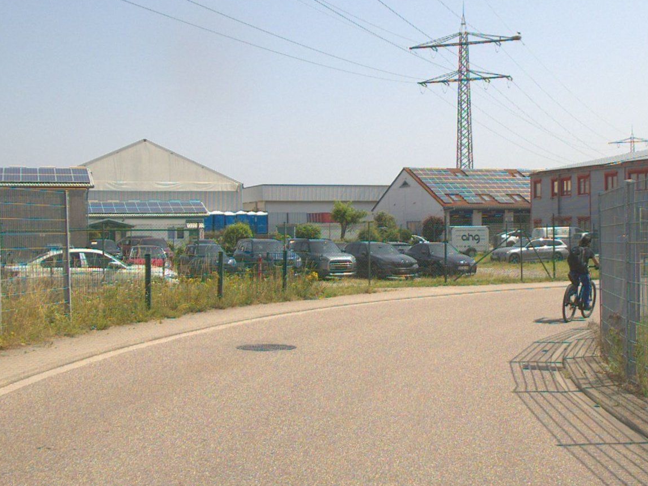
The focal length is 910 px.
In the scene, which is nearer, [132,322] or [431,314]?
[132,322]

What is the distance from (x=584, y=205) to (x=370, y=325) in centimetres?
6215

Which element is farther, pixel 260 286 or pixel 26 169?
pixel 26 169

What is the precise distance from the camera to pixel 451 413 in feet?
26.9

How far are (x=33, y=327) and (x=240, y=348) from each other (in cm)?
292

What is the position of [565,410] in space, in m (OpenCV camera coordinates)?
(2.22, 1.48, 8.36)

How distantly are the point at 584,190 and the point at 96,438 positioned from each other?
71684mm

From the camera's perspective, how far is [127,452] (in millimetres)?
6585

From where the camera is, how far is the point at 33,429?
7.46 m

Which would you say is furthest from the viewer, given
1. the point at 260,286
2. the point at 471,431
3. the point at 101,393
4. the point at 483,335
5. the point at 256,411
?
the point at 260,286

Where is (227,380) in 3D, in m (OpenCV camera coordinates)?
(-1.05, 1.43, 10.03)

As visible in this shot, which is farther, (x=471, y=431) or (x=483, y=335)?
(x=483, y=335)

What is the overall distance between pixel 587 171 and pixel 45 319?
2594 inches

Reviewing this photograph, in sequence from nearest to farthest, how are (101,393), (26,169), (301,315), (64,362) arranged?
1. (101,393)
2. (64,362)
3. (301,315)
4. (26,169)

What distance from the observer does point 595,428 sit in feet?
24.6

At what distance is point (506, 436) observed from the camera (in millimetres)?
7217

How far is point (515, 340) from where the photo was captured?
14361 millimetres

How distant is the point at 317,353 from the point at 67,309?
4.41m

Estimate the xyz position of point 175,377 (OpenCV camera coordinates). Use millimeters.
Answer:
(-1647, 1425, 10254)

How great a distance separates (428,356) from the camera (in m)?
12.2

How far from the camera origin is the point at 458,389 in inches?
372

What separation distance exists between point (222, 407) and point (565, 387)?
3.74 metres

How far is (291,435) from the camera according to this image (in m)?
7.51
